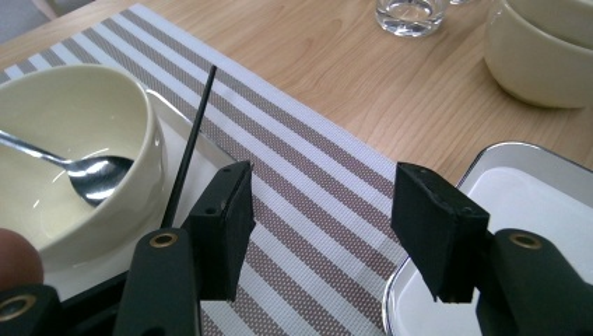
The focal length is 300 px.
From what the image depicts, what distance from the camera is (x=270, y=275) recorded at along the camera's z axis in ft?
0.576

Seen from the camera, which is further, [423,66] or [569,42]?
[423,66]

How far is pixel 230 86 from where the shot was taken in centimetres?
26.2

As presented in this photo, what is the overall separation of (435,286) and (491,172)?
148 mm

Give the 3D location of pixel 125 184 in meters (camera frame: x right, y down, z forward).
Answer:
(-0.076, 0.007, 0.134)

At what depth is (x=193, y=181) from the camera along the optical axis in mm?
210

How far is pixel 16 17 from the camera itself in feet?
5.204

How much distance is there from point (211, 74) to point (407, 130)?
159 millimetres

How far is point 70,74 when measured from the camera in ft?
0.592

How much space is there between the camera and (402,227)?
9.7 centimetres

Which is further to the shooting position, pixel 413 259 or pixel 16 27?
pixel 16 27

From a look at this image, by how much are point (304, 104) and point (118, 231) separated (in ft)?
0.521

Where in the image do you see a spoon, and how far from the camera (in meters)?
[98,177], 0.178 meters

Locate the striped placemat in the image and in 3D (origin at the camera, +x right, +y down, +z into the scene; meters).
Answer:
(308,184), at (0.008, 0.011, 0.206)

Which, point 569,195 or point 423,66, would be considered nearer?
point 569,195

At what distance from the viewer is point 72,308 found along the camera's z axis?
0.198ft

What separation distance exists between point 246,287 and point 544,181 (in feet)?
0.630

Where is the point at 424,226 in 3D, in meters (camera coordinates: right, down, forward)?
(0.035, 0.016, 0.083)

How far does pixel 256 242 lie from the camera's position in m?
0.186
